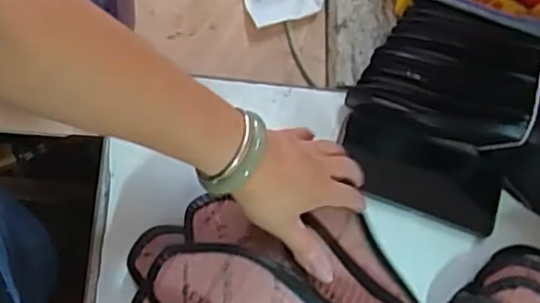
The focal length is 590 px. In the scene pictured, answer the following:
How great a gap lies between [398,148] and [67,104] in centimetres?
41.3

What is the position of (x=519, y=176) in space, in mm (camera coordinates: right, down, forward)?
(231, 23, 609)

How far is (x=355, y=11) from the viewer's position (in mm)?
671

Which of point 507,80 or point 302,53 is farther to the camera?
point 302,53

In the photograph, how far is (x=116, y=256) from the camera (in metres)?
0.568

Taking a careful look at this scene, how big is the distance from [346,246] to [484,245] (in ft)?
0.477

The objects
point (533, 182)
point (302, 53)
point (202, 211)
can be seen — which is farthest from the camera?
point (302, 53)

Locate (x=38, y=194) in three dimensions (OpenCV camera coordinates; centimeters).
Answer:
(-47.3, 8.8, 114.1)

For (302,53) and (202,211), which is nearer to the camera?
(202,211)

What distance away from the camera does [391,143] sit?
26.28 inches

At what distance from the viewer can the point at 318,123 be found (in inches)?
23.99

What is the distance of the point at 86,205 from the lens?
1.153 meters

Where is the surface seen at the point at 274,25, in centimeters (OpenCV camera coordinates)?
(0.2, -14.3, 67.0)

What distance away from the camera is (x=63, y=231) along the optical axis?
45.27 inches

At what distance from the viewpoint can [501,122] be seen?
1.788 feet

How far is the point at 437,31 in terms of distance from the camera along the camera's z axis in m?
0.582

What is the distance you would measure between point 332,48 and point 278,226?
0.877 feet

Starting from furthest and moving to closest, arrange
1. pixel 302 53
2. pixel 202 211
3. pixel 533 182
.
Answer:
pixel 302 53
pixel 533 182
pixel 202 211

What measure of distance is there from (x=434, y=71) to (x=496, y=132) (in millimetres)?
75

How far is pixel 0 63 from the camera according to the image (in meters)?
0.299

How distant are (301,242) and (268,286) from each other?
0.153 ft

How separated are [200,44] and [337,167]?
0.233 metres
